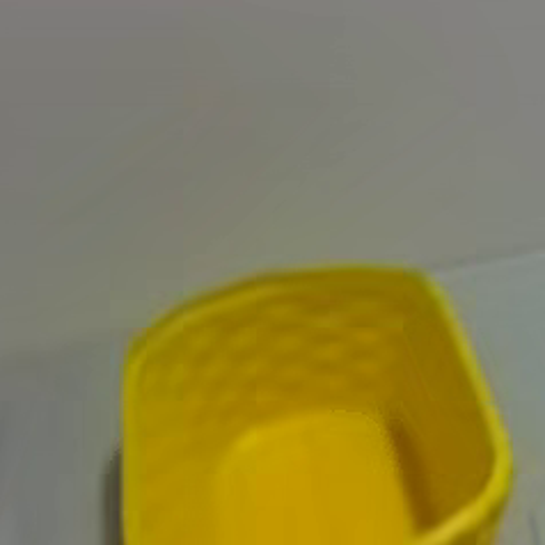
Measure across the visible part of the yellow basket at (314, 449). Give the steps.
Actual size ≈ 19.2 cm
Opposite edges: (125, 518), (489, 395)
Size in the image = √((489 − 125)² + (518 − 395)²) = 384 px
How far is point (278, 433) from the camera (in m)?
0.603
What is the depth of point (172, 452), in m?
0.535
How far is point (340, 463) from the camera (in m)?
0.584
